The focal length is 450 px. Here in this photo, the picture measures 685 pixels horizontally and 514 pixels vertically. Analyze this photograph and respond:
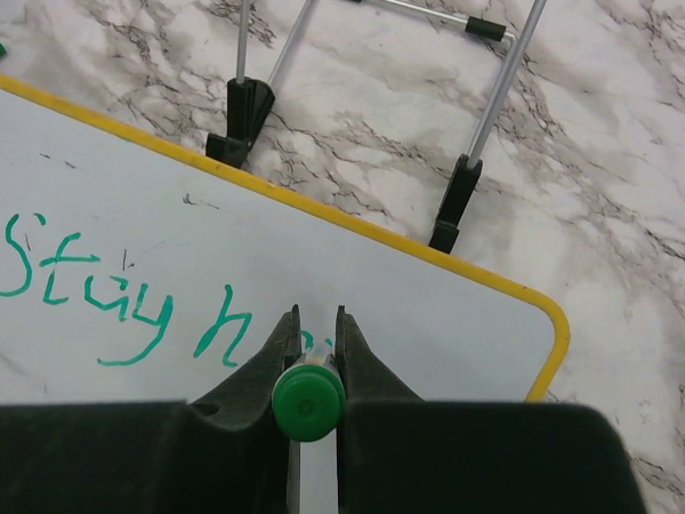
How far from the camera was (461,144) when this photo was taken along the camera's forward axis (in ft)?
0.978

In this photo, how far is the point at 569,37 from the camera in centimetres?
31.6

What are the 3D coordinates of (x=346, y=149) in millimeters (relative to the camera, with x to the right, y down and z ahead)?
(3, -72, 301)

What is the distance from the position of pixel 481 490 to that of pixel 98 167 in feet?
0.643

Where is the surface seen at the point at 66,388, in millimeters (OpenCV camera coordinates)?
(-127, 61, 202)

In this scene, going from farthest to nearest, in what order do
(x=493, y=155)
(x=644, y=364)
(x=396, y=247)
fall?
(x=493, y=155) > (x=644, y=364) > (x=396, y=247)

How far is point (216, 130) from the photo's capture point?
0.309 m

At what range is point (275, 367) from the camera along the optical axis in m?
0.102

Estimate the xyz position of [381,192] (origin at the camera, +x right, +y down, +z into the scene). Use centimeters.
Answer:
(2.5, -4.2, 29.2)

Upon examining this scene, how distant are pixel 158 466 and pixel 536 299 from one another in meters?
0.170

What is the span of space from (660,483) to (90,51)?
46.3 centimetres

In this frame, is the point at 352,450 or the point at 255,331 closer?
the point at 352,450

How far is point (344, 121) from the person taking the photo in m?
0.306

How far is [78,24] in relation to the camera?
33.7 centimetres

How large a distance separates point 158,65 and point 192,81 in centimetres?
3.0

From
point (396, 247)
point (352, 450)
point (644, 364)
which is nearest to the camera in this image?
point (352, 450)

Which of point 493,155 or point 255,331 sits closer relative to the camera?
point 255,331

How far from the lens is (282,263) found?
0.187 meters

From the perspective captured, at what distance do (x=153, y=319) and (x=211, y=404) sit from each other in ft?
0.419

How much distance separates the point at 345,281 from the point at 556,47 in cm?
25.1

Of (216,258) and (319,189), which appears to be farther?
(319,189)

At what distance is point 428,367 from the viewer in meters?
0.187

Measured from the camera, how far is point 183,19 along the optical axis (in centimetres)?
33.4
